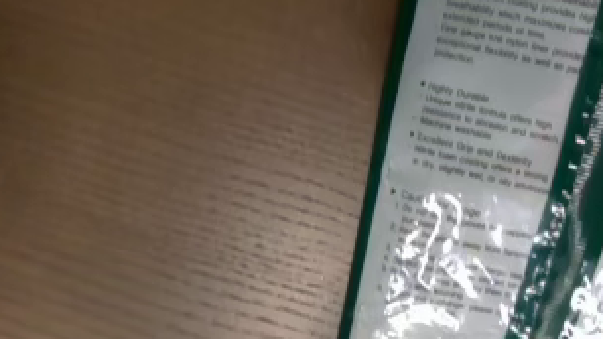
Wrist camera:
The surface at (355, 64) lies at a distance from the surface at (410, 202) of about 4.6 centimeters.
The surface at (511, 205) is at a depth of 18.4 centimeters.
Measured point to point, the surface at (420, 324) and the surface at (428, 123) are 6.4 centimeters apart.
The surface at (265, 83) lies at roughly 21.0 centimeters from the camera.
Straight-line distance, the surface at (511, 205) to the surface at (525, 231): 0.9 centimeters.
